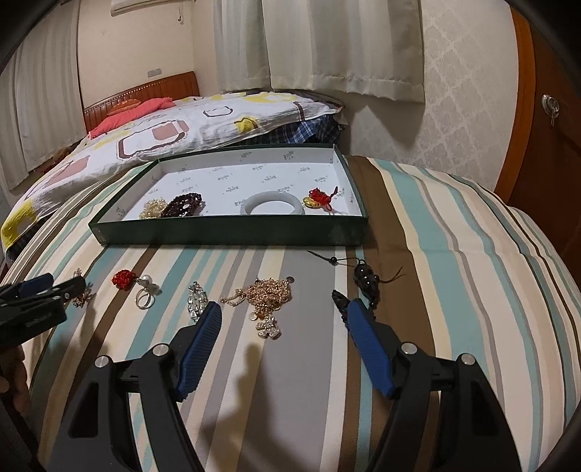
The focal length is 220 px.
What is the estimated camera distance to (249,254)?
0.673 ft

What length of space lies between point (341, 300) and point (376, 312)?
30 mm

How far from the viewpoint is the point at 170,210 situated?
253 millimetres

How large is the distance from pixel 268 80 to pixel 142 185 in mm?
1186

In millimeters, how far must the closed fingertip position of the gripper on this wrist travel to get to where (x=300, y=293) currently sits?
44

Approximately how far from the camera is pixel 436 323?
0.452 ft

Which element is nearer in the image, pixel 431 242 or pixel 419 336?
pixel 419 336

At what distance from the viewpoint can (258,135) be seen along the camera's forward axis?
713 millimetres

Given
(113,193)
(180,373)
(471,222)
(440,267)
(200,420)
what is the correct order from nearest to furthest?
1. (180,373)
2. (200,420)
3. (440,267)
4. (471,222)
5. (113,193)

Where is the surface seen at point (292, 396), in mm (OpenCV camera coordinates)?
(5, 89, 114)

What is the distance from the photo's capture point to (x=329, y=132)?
878mm

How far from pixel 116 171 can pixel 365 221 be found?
67.5cm

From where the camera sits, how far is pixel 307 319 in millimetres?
154

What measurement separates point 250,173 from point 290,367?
0.948 feet

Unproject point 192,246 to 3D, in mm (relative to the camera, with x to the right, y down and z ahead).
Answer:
(-94, -3, 216)

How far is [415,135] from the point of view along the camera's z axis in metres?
0.64

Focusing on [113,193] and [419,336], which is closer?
[419,336]

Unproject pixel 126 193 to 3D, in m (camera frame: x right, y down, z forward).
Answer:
(-0.247, -0.088, 0.280)

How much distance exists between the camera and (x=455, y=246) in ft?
0.65

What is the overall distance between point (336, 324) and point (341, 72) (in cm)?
95.8

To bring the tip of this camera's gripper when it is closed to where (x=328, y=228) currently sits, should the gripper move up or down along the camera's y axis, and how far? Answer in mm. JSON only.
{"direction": "up", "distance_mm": 55}

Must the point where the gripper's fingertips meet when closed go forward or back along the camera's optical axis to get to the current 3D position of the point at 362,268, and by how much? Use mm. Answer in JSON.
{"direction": "forward", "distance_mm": 42}

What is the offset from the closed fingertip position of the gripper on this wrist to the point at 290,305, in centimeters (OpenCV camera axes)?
(0.5, 0.6, 3.5)

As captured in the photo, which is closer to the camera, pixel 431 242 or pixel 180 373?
pixel 180 373

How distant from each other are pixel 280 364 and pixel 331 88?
97.8 cm

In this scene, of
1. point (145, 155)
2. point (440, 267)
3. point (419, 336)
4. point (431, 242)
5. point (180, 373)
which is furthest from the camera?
point (145, 155)

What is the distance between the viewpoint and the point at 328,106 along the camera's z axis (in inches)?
31.93
